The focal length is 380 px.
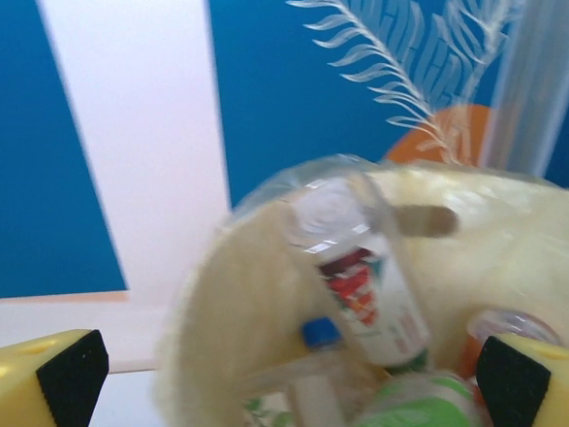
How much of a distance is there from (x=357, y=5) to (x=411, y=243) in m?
0.190

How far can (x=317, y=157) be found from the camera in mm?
361

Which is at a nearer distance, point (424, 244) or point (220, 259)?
point (220, 259)

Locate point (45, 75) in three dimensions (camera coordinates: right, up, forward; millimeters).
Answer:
(-195, 112, 308)

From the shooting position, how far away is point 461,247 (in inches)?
10.75

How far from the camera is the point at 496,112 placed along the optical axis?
0.348m

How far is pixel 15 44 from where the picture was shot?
0.969ft

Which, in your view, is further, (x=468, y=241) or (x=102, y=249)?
(x=102, y=249)

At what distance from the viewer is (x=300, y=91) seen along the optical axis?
329 mm

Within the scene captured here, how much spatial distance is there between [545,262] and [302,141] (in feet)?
0.691

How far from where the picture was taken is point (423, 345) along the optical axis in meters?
0.250

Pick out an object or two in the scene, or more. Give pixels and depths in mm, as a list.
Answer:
- bin (211, 312): 185 mm

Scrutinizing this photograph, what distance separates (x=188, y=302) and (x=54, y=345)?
83 mm

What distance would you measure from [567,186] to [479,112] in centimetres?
9.8

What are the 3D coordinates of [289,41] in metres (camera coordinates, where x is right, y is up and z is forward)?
(0.004, 0.140, 0.308)

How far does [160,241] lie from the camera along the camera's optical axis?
0.395 m

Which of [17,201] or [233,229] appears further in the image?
[17,201]

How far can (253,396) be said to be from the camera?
0.673 feet
